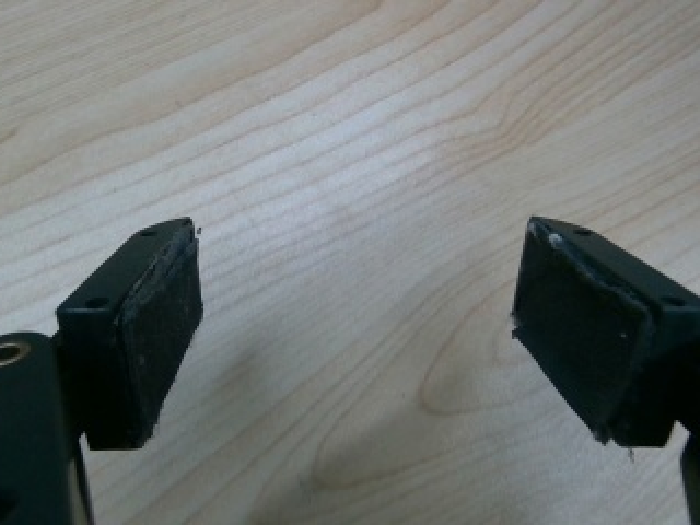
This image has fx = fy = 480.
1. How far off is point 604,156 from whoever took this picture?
The z-distance from the camera to point 604,156 is 146 mm.
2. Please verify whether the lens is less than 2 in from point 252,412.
No
